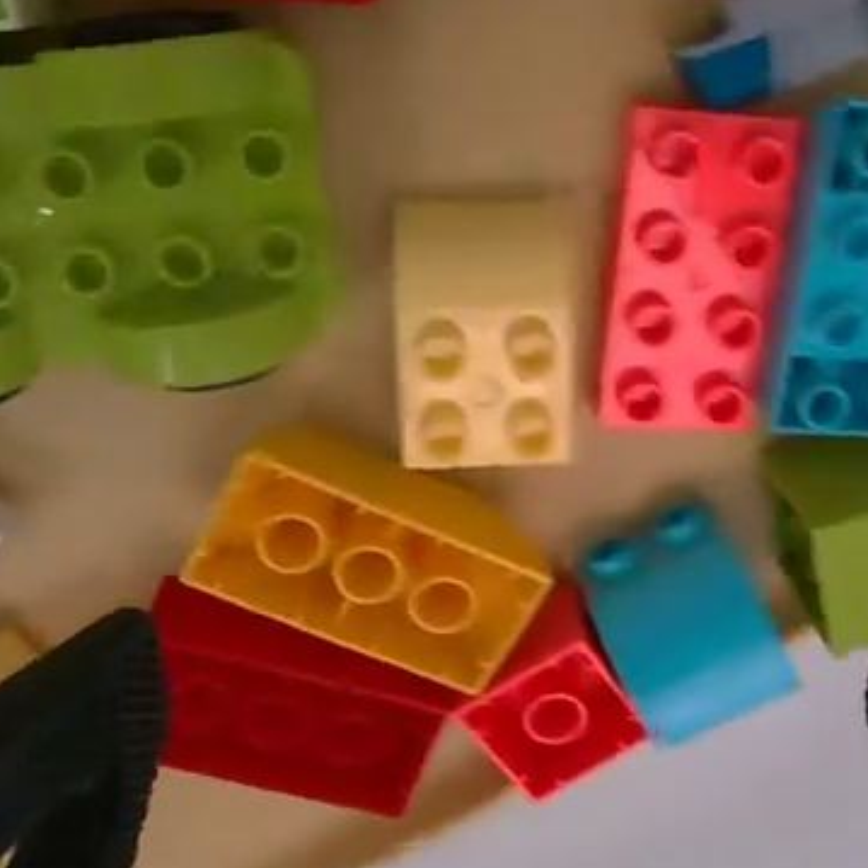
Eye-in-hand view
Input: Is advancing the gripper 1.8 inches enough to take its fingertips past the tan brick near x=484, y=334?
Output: No
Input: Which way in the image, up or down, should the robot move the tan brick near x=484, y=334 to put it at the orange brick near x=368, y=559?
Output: Down
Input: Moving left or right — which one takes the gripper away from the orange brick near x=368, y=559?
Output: Right
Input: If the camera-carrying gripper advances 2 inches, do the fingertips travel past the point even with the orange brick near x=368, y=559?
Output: No
